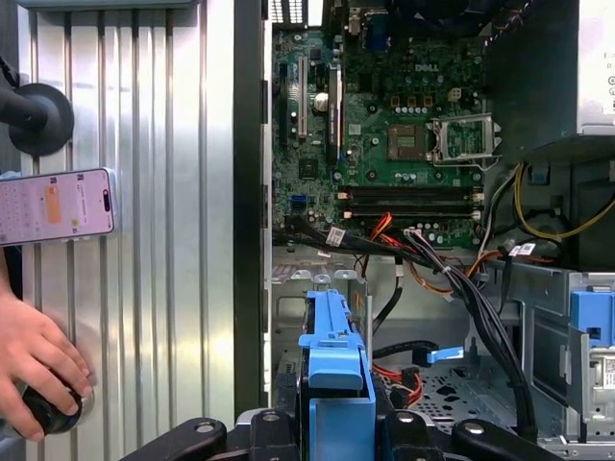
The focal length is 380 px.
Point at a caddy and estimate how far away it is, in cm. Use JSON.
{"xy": [332, 369], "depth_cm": 12.1}
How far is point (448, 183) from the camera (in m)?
0.427
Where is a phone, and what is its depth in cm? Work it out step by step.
Position in the image: (53, 206)
Edges: (53, 175), (59, 238)
Apparent size = sqrt((59 - 53)**2 + (238 - 175)**2) = 63 px
Actual size ~ 7.3 cm
Distance = focal length * actual size / apparent size = 380 * 7.3 / 63 = 44.0 cm
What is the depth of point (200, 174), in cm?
44.4
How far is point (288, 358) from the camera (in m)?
0.441
